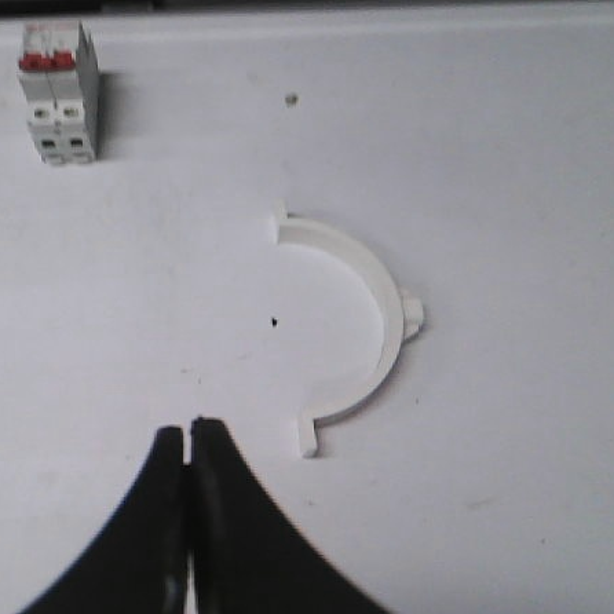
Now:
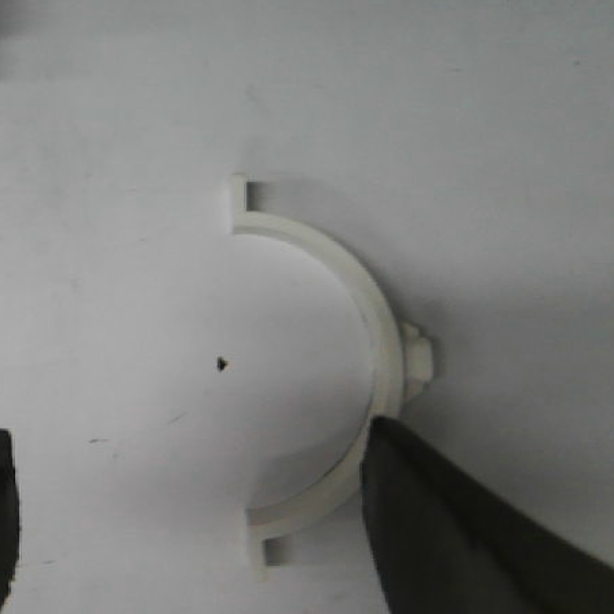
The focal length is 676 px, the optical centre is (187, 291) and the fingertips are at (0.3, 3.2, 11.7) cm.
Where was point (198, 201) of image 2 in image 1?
[253, 224]
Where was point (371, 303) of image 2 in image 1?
[376, 277]
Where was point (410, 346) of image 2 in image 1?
[405, 300]
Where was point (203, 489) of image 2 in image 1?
[264, 404]
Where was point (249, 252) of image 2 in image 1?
[290, 253]
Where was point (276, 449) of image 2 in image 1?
[316, 376]
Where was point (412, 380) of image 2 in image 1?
[409, 322]
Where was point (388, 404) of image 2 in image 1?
[394, 340]
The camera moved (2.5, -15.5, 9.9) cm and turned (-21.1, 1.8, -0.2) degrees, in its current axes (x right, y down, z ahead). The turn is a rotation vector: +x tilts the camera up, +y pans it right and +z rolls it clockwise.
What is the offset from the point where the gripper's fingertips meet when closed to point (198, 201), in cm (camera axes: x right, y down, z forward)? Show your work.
In image 1: (253, 224)
Lens distortion: small
Corrected for the turn = (253, 224) rotated by (21.1, -1.8, 0.2) degrees = (238, -49)
Disparity in y = -49 − 201 = -250 px
Pixels from centre = -49 − 291 = -340 px
Depth = (focal length × move down − pixels from centre × move ahead) ÷ disparity = (676 × (-15.5) − (-340) × 9.9) ÷ (-250) = (-10478 − (-3366)) ÷ (-250) = -7112 ÷ (-250) = 28.4 cm
Right of the camera = (x − centre x) × depth ÷ focal length = (198 − 187) × 28.4 ÷ 676 = 0.5 cm
Down from the camera = (y − centre y) × depth ÷ focal length = (201 − 291) × 28.4 ÷ 676 = -3.8 cm
Offset = (right, down, depth) − fingertips = (0.5, -3.8, 28.4) − (0.3, 3.2, 11.7) = (0.2, -7.0, 16.7) cm
Would the fingertips close on that exact spot? no
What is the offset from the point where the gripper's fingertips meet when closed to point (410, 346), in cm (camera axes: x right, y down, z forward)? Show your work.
In image 1: (405, 300)
Lens distortion: small
Corrected for the turn = (405, 300) rotated by (21.1, -1.8, 0.2) degrees = (395, 42)
Disparity in y = 42 − 346 = -304 px
Pixels from centre = 42 − 291 = -249 px
Depth = (focal length × move down − pixels from centre × move ahead) ÷ disparity = (676 × (-15.5) − (-249) × 9.9) ÷ (-304) = (-10478 − (-2465.1)) ÷ (-304) = -8012.9 ÷ (-304) = 26.4 cm
Right of the camera = (x − centre x) × depth ÷ focal length = (410 − 187) × 26.4 ÷ 676 = 8.7 cm
Down from the camera = (y − centre y) × depth ÷ focal length = (346 − 291) × 26.4 ÷ 676 = 2.1 cm
Offset = (right, down, depth) − fingertips = (8.7, 2.1, 26.4) − (0.3, 3.2, 11.7) = (8.4, -1.1, 14.7) cm
Would the fingertips close on that exact spot? no
